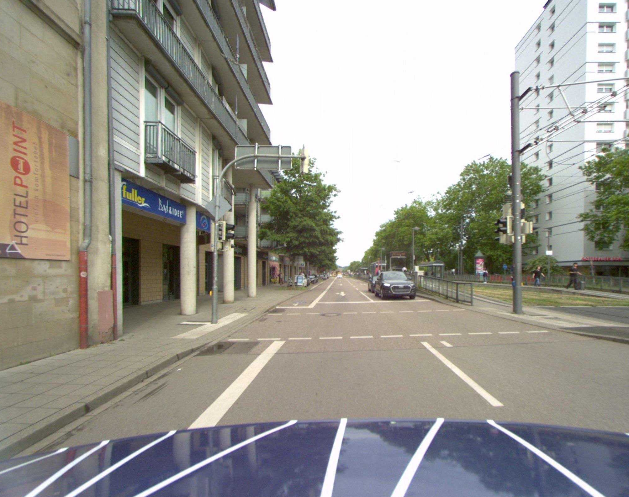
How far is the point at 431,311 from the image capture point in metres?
10.8

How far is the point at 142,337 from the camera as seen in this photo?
7502mm

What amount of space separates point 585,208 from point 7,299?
53.9 m

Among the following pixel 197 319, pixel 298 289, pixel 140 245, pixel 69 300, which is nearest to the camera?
pixel 69 300

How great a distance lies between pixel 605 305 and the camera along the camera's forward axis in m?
11.4

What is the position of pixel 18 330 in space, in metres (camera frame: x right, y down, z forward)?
(-4.40, 1.27, 4.70)

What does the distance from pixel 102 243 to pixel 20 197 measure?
5.21 feet

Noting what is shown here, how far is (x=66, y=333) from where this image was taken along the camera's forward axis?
17.8ft

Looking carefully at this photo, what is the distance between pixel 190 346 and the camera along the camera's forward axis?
6.61 m

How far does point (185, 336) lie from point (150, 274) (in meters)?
8.04

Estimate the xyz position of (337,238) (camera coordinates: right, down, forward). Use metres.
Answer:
(2.45, -0.90, 27.89)

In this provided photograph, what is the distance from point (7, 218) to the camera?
15.4 ft

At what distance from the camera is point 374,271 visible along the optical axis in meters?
45.6

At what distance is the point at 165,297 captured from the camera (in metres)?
16.0

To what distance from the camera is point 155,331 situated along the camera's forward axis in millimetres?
8268

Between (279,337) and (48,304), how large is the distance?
428 cm

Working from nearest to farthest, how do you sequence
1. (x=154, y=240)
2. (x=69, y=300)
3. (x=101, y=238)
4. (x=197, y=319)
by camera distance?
1. (x=69, y=300)
2. (x=101, y=238)
3. (x=197, y=319)
4. (x=154, y=240)

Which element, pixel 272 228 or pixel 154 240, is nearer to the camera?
pixel 154 240

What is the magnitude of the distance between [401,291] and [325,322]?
699 centimetres

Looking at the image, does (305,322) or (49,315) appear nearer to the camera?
(49,315)

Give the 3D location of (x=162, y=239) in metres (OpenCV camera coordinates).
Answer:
(-7.51, -0.36, 15.43)

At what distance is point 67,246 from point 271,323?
5.36 m
